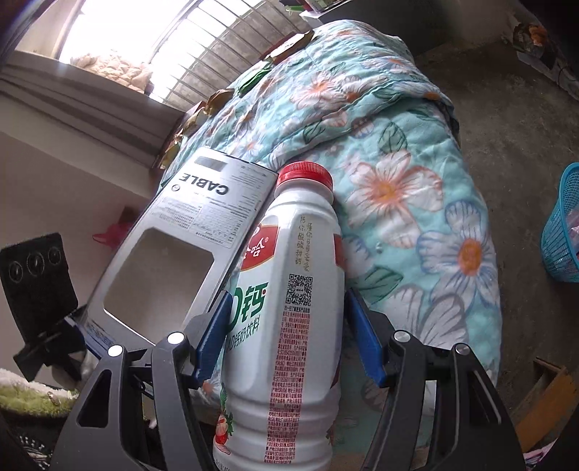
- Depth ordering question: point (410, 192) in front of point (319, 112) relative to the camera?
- yes
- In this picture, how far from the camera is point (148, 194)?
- 1.292 m
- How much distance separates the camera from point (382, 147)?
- 0.146 m
